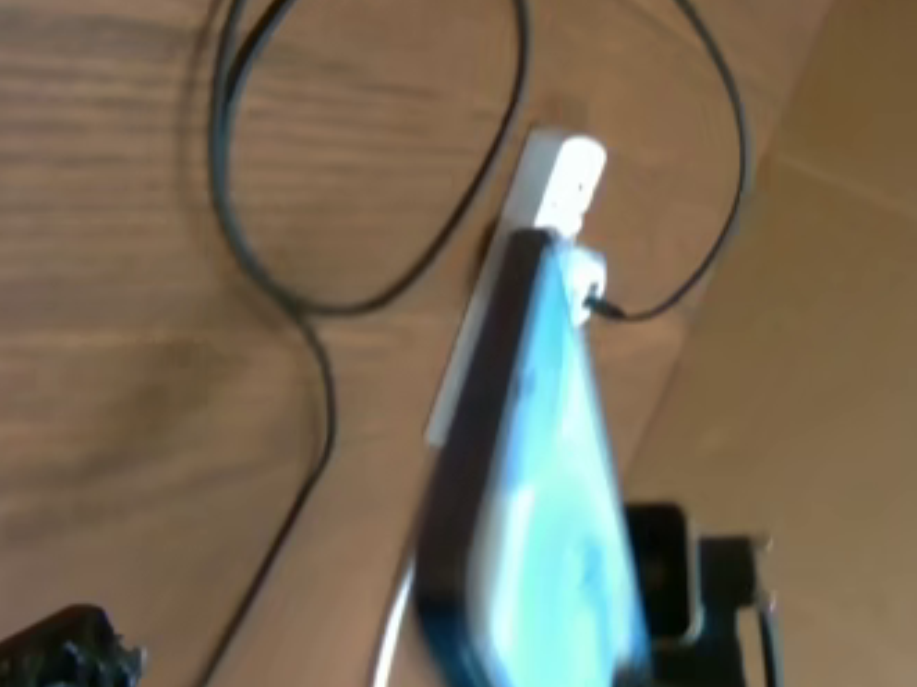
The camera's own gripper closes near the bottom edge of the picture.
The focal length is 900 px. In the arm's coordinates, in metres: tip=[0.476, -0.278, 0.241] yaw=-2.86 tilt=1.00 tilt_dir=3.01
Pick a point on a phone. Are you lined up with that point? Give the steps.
Phone: pixel (527, 596)
Spot straight below the gripper: (451, 583)
Offset right in the picture ≈ 0.011 m
Offset up in the picture ≈ -0.017 m
Picture right, in the arm's axes = (cos(yaw), sin(yaw)) = (cos(-2.86), sin(-2.86)) = (-0.961, -0.278)
Picture up, in the arm's axes = (-sin(yaw), cos(yaw)) = (0.278, -0.961)
Move = offset right × picture right + offset up × picture up = 0.011 × (-0.961, -0.278) + (-0.017) × (0.278, -0.961) = (-0.015, 0.013) m
Target = tip + move = (0.476, -0.278) + (-0.015, 0.013) = (0.461, -0.265) m
Distance to move = √((-0.015)² + 0.013²) = 0.01985 m
Lined up (within 0.02 m)? 0.01985 < 0.02, so yes
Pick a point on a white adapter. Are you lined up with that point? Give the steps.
White adapter: pixel (558, 170)
Spot straight below the gripper: (451, 583)
Offset right in the picture ≈ 0.304 m
Offset up in the picture ≈ -0.205 m (measured in the arm's xy plane; from this camera angle, the point appears above the landing spot)
Picture right, in the arm's axes = (cos(yaw), sin(yaw)) = (cos(-2.86), sin(-2.86)) = (-0.961, -0.278)
Picture up, in the arm's axes = (-sin(yaw), cos(yaw)) = (0.278, -0.961)
Move = offset right × picture right + offset up × picture up = 0.304 × (-0.961, -0.278) + (-0.205) × (0.278, -0.961) = (-0.349, 0.112) m
Target = tip + move = (0.476, -0.278) + (-0.349, 0.112) = (0.127, -0.166) m
Distance to move = √((-0.349)² + 0.112²) = 0.367 m
Lined up (within 0.02 m)? 0.367 ≥ 0.02, so no
